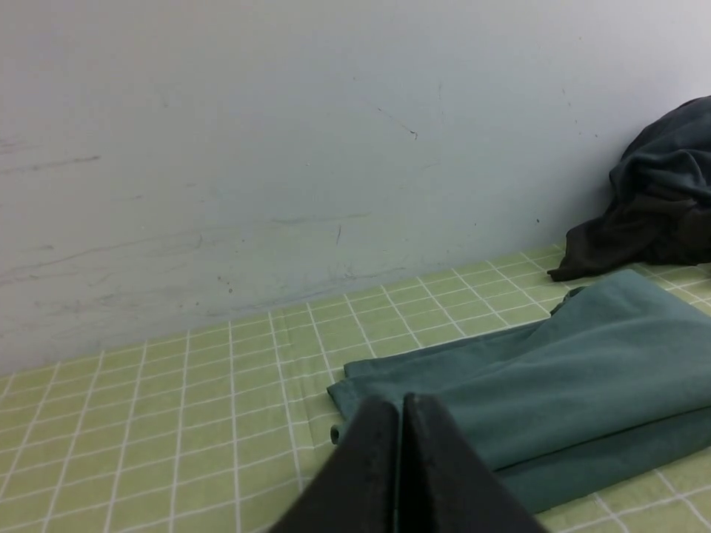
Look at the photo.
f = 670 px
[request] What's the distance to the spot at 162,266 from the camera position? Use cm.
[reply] 76.4
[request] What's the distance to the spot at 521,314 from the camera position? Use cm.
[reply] 70.0
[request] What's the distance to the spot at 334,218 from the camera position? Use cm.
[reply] 79.7
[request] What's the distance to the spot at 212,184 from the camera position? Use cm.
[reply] 74.3
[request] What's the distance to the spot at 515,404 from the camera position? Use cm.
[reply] 46.1
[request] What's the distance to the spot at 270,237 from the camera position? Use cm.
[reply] 78.6
